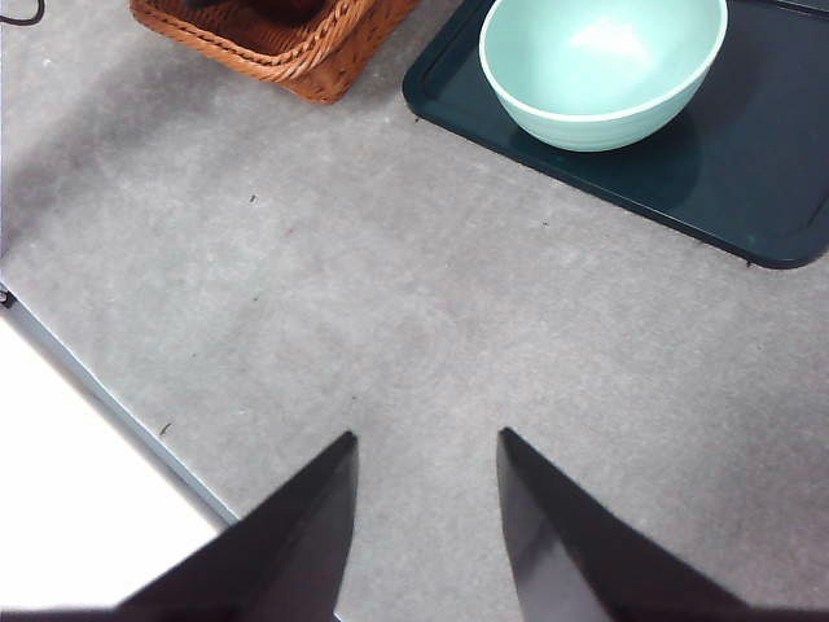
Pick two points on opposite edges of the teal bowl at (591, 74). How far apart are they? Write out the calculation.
True size ≈ 10.3 cm
Edge pixels: (486, 75), (705, 75)
Size in the image = 705 - 486 = 219 px
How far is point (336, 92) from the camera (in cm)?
40.0
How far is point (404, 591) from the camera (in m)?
0.272
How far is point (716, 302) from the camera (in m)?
0.285
